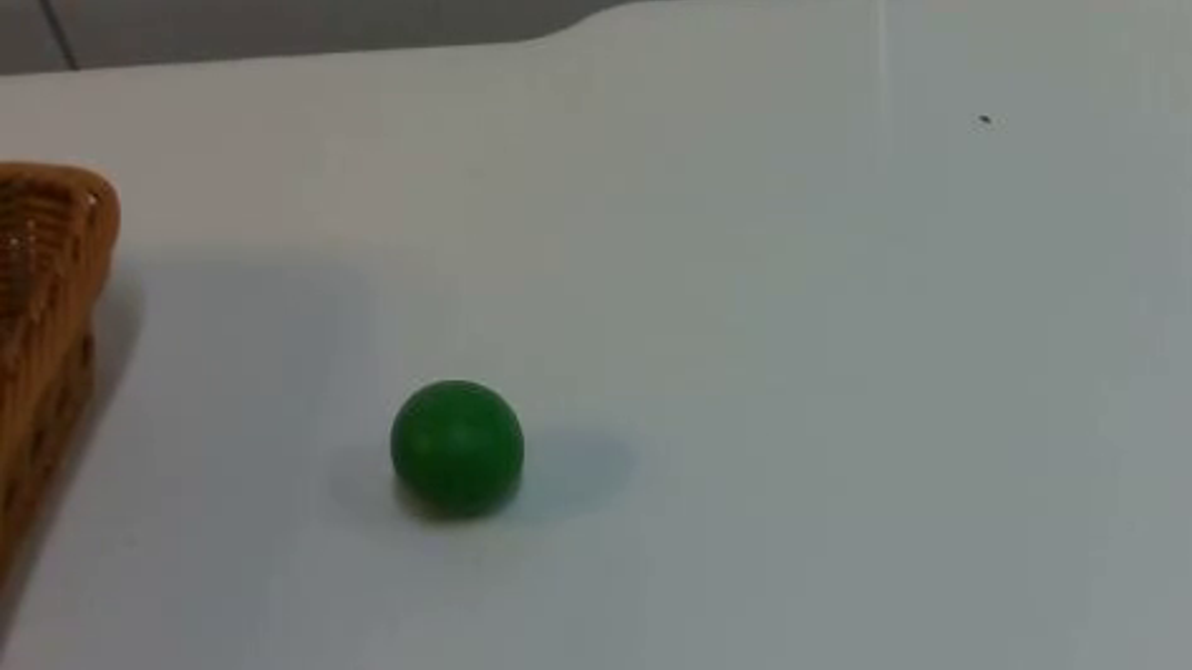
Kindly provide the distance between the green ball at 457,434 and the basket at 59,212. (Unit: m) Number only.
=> 0.173
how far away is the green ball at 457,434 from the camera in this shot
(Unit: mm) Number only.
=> 494
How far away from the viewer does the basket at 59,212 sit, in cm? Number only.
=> 53.8
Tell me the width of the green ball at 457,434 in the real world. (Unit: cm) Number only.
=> 4.2
